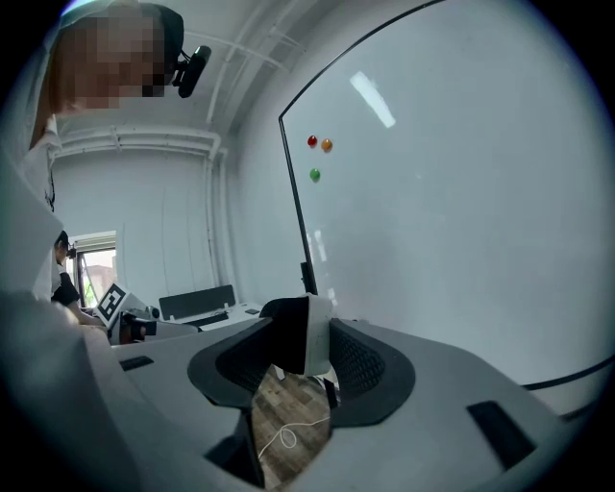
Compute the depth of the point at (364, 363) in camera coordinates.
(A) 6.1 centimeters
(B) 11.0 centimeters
A
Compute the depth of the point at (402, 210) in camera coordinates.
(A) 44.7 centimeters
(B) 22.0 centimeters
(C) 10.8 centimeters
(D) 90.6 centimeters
B
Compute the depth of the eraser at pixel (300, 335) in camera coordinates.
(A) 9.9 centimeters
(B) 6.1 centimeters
A
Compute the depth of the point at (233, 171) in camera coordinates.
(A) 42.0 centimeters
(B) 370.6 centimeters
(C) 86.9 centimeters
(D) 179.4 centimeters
D
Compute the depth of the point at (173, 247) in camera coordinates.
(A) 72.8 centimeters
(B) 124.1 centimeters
B
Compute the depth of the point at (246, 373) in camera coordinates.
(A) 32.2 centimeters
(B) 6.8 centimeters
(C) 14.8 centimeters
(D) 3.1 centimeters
B
